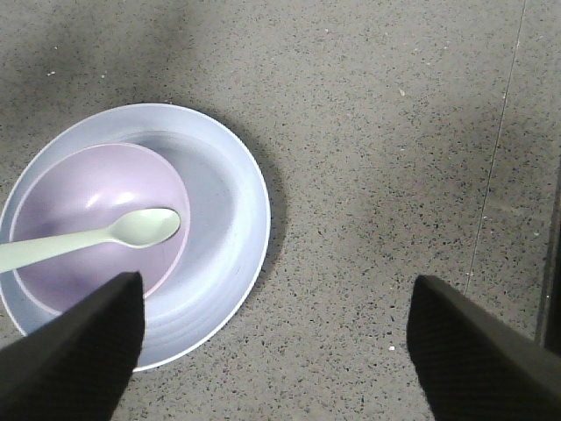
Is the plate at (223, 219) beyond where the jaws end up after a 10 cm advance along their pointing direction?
yep
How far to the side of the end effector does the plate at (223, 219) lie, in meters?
0.047 m left to line up with the plate at (223, 219).
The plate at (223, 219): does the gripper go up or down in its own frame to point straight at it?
In the gripper's own frame, pointing straight at the plate at (223, 219) requires the gripper to move down.
